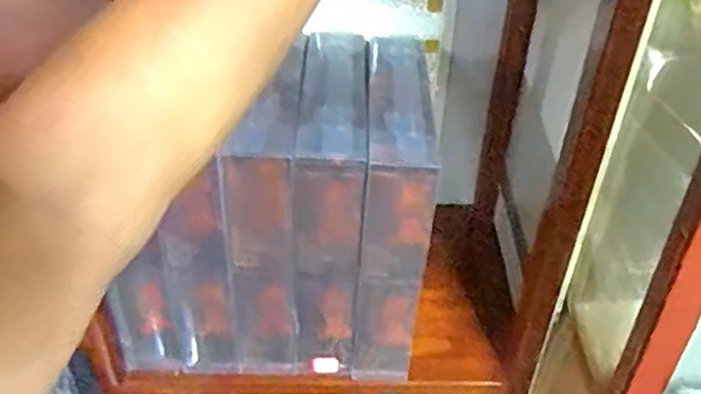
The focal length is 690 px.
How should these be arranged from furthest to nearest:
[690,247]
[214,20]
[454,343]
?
[454,343], [690,247], [214,20]

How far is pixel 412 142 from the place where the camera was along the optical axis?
0.551m

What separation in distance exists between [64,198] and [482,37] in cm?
61.4

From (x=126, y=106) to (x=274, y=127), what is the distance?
28.0 cm

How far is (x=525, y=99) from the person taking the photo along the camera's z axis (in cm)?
76.7

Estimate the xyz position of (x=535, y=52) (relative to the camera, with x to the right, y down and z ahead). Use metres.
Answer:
(0.196, -0.151, 0.718)

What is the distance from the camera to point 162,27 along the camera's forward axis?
30.1 centimetres

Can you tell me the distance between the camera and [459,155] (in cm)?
88.8

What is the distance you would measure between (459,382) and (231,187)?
324 millimetres

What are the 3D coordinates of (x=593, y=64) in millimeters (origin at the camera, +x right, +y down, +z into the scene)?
(175, -95, 487)

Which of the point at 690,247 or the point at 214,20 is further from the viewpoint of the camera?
the point at 690,247

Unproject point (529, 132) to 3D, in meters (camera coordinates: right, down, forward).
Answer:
(0.200, -0.072, 0.757)

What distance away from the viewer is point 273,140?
21.83 inches

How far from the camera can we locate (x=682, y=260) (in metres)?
0.417

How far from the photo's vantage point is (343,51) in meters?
0.680

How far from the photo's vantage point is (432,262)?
2.755 ft

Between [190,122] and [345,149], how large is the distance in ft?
0.762

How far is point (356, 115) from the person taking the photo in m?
0.584

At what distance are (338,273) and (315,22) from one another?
11.46 inches

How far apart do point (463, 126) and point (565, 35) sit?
22.9 centimetres

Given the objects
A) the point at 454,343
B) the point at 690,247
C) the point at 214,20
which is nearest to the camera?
the point at 214,20

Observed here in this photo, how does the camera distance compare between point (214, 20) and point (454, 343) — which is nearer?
point (214, 20)
